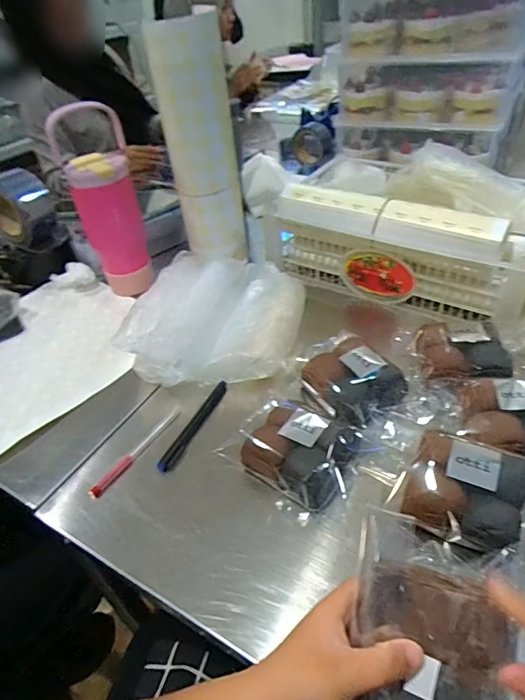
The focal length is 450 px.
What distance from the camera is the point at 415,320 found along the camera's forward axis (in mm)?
686

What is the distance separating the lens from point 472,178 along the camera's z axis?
27.39 inches

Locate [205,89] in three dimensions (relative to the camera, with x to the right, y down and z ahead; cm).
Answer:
(-7.9, -35.9, 62.1)

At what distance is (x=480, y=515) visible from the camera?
388mm

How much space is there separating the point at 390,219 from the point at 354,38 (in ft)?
1.903

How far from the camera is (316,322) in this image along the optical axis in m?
0.753

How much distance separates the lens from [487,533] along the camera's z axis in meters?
0.384

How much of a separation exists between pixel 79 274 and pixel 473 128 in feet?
2.813

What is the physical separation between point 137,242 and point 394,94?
0.694m

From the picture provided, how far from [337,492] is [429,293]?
0.345 m

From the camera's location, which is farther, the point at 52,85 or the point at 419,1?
the point at 52,85

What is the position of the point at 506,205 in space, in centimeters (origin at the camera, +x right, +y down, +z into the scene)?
(36.7, -21.6, 67.4)

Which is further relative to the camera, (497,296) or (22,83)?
(22,83)

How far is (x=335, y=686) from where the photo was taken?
26.5 cm

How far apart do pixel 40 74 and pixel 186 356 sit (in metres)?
1.246

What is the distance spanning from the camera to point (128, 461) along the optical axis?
0.503 metres

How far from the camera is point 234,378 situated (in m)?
0.577

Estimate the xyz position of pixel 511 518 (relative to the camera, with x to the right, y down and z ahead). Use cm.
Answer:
(21.5, 14.5, 38.7)

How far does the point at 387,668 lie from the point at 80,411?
1.468ft

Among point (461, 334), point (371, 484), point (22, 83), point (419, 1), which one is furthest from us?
point (22, 83)

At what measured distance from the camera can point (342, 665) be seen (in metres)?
0.269

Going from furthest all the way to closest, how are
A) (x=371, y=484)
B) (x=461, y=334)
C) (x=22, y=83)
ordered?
(x=22, y=83) → (x=461, y=334) → (x=371, y=484)

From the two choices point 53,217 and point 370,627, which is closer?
point 370,627
